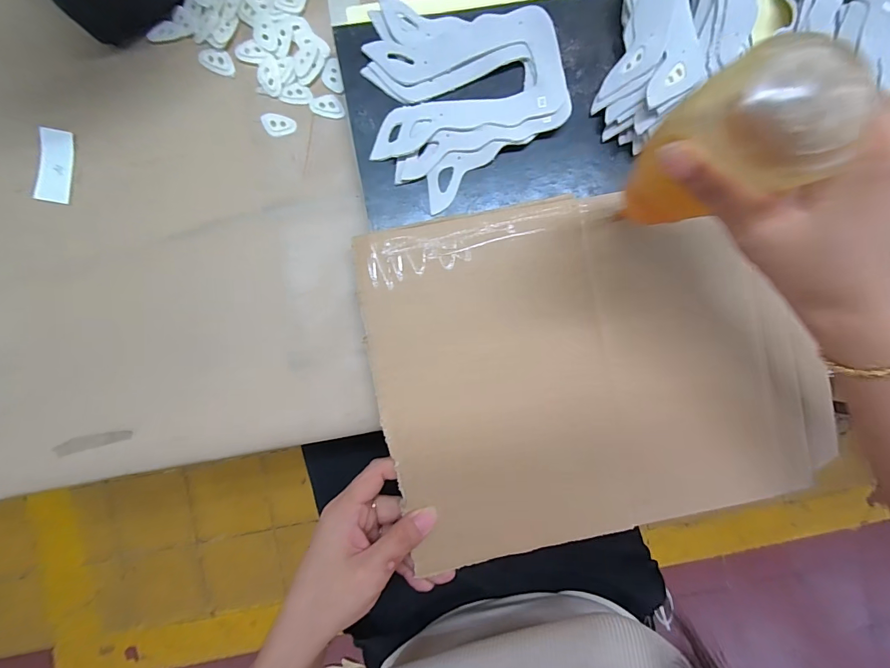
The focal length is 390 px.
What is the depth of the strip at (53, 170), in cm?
29.0
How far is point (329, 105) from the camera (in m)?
0.294
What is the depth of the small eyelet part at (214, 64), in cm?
29.2
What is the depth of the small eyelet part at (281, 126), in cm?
29.4
